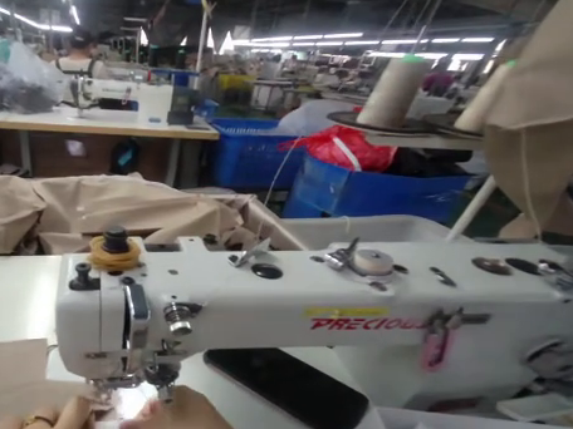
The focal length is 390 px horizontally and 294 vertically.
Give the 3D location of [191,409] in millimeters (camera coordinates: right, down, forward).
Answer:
(-73, 207, 295)

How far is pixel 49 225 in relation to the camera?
0.618m

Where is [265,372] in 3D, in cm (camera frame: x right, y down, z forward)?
(-4.1, 42.7, 79.9)

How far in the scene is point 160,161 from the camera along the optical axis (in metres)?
2.052

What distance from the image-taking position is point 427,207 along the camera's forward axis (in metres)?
1.816

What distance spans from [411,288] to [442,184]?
1.569 meters

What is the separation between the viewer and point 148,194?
73.6 centimetres

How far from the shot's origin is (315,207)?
5.740ft

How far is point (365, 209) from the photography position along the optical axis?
1.750m

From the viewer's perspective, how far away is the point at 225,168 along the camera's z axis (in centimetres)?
196.4

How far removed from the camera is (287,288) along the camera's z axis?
11.05 inches

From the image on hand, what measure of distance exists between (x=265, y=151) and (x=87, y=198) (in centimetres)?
134.8

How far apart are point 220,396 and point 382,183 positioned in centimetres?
144.1

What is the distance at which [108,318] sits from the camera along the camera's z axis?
0.227m

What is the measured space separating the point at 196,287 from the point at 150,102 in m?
1.763

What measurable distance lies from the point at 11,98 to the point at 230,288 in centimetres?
184.2

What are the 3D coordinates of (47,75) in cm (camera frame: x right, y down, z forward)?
(-101.4, -81.5, 152.8)
